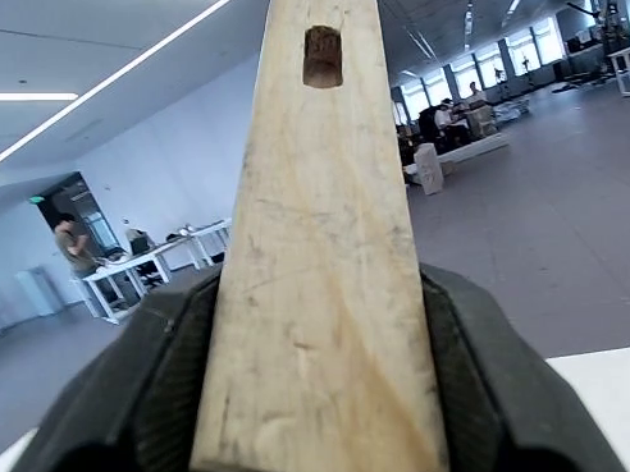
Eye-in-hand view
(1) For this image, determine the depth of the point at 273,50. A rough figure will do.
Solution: Approx. 108mm
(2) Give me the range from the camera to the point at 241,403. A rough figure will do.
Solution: Approx. 66mm
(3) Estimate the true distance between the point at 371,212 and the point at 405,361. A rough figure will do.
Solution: Approx. 32mm
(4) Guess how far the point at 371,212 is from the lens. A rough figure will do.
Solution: Approx. 83mm
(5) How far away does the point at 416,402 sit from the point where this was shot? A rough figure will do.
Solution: Approx. 65mm
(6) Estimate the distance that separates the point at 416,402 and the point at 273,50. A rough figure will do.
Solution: Approx. 94mm
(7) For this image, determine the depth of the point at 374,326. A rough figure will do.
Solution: Approx. 71mm
